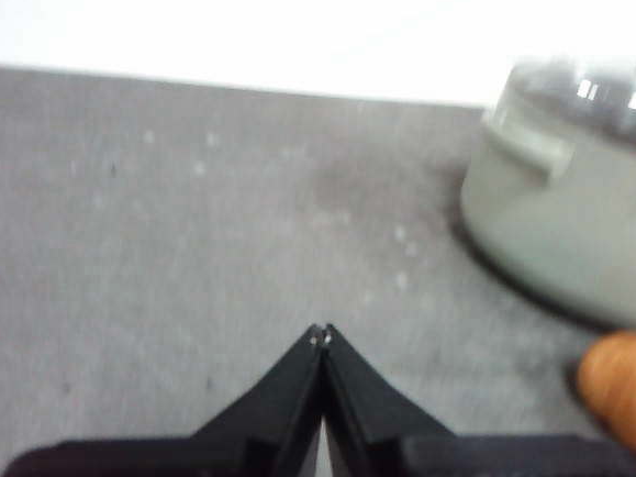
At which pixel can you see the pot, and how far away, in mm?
(568, 219), 339 mm

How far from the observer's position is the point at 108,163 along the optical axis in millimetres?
470

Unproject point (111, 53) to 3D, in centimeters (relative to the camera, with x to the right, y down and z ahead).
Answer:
(-27.1, -24.3, 66.1)

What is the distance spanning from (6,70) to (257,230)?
0.452 m

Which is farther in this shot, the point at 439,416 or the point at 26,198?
the point at 26,198

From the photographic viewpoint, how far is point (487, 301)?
14.93 inches

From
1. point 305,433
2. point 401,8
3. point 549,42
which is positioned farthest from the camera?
point 549,42

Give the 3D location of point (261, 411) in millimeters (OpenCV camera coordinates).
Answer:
(-10, 30, 86)

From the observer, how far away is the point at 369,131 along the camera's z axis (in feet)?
2.140

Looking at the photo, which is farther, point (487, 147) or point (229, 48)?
point (229, 48)

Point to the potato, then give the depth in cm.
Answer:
(628,394), 27.8 cm

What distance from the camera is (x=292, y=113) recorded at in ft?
2.176

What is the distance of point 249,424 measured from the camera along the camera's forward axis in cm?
8.1

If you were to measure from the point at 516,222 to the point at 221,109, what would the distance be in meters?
0.408

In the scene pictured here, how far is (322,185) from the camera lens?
50.3 centimetres

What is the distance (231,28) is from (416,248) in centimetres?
43.6

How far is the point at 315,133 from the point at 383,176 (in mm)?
121

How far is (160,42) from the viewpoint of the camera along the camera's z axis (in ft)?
2.192

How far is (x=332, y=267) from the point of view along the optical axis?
1.265 ft
